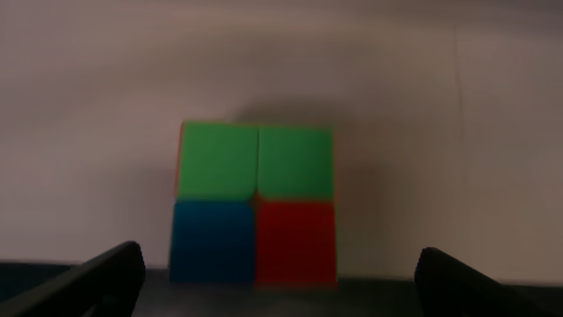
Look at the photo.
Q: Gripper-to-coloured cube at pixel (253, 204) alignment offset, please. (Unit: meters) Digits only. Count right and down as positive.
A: -0.008, -0.020
